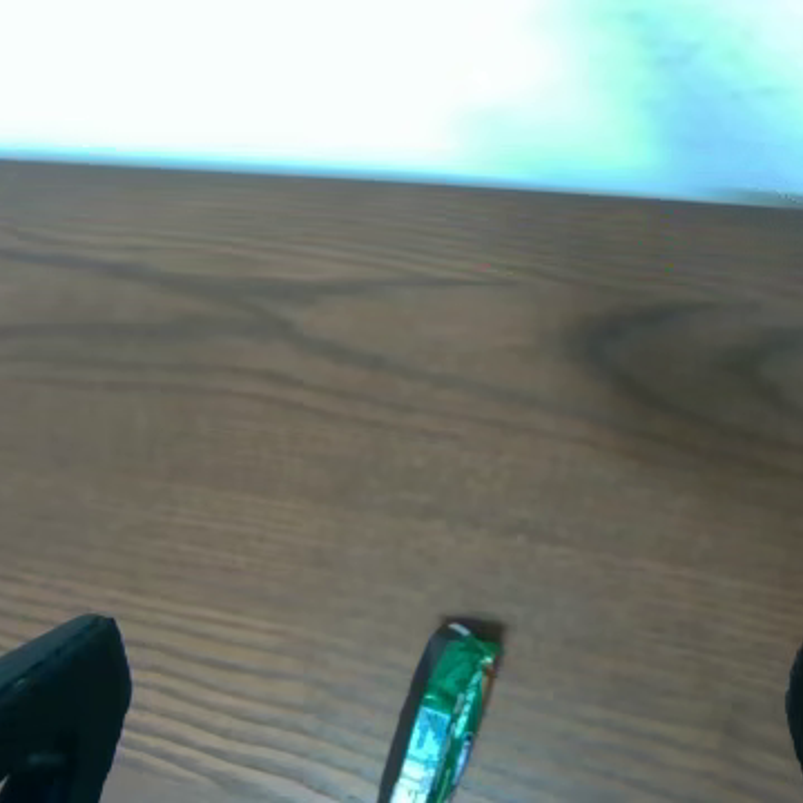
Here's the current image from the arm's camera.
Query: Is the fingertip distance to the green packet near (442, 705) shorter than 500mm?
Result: Yes.
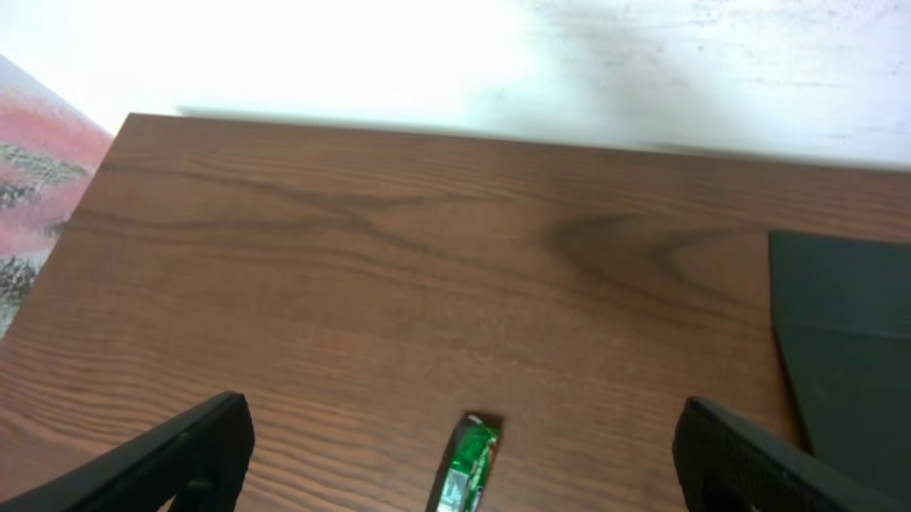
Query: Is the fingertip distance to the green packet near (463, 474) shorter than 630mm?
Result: Yes.
